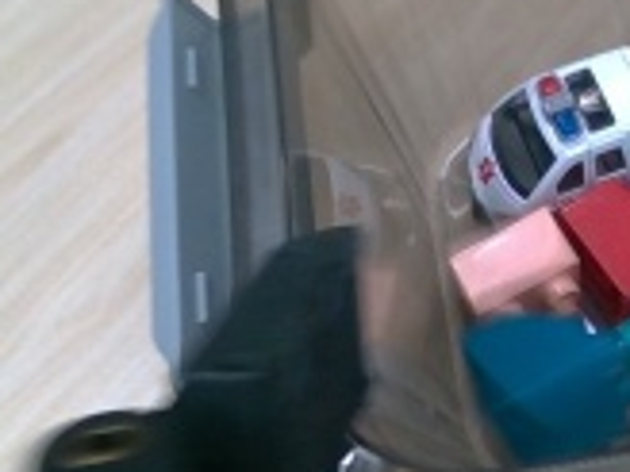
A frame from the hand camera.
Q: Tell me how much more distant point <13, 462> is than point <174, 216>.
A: roughly 11.8 centimeters
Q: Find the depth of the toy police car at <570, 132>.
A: roughly 22.4 centimeters
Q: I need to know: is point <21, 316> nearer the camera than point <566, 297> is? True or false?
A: false
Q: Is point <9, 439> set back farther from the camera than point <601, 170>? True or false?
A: true
